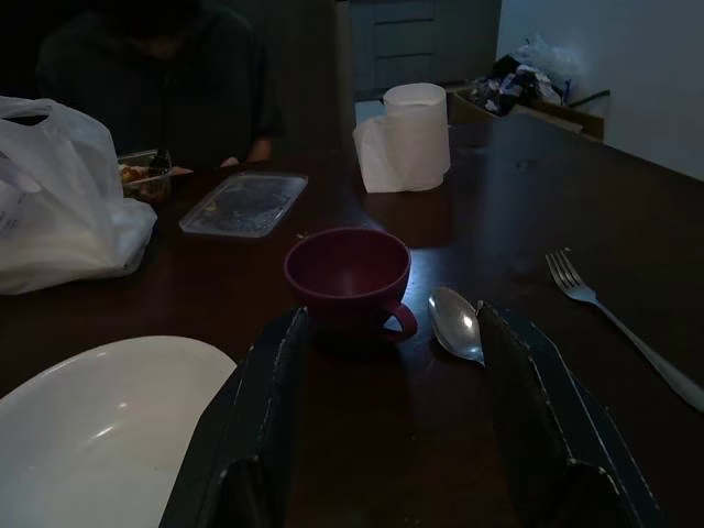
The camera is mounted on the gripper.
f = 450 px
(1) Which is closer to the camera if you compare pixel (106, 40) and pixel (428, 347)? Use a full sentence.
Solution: Depth-wise, of pixel (106, 40) and pixel (428, 347), the nearer is pixel (428, 347).
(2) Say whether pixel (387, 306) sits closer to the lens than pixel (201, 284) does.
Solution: yep
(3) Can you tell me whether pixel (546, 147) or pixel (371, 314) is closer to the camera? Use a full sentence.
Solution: Between pixel (371, 314) and pixel (546, 147), the nearer to the camera turns out to be pixel (371, 314).
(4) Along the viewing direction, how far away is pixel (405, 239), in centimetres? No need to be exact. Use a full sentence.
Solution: Pixel (405, 239) is at a depth of 48 centimeters.
